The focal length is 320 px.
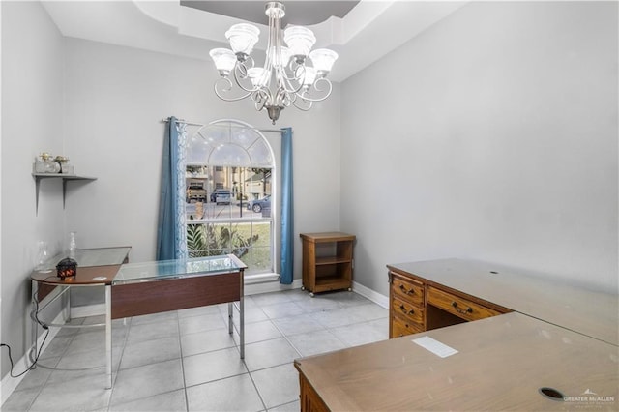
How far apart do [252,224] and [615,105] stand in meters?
3.75

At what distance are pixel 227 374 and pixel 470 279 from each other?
1904 millimetres

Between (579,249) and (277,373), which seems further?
(277,373)

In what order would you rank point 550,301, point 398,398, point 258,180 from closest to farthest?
point 398,398
point 550,301
point 258,180

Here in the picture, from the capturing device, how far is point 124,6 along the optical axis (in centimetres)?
284

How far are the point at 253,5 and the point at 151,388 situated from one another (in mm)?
3496

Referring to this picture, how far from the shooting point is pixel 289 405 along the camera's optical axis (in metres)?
2.06

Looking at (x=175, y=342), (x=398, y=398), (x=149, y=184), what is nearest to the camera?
(x=398, y=398)

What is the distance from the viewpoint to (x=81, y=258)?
9.89 ft

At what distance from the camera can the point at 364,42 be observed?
3.43 meters

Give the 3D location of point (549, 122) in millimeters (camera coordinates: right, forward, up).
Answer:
(1634, 2145, 569)

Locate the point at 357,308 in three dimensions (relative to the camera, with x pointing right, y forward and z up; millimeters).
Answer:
(579, 3816, -1234)

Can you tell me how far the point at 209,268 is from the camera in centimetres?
259

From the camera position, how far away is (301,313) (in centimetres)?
363

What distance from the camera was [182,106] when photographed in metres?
3.87

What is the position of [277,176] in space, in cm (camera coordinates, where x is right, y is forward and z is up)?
(-45, 443, 41)

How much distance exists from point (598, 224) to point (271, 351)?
8.31 ft

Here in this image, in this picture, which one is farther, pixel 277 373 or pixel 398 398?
pixel 277 373

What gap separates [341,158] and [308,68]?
237 centimetres

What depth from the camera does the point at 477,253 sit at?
268 cm

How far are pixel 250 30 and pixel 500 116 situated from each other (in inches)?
78.0

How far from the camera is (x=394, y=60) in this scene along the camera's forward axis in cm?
362
